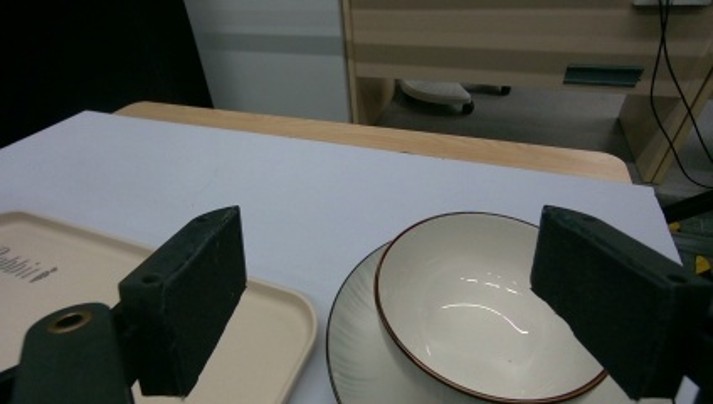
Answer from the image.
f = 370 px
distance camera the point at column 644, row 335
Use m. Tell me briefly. Around 0.067 m.
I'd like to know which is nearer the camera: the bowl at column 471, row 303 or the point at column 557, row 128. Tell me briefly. That's the bowl at column 471, row 303.
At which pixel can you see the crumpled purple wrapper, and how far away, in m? I can't tell, because I don't see any crumpled purple wrapper.
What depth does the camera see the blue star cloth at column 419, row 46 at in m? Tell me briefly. I can't tell, because I don't see any blue star cloth.
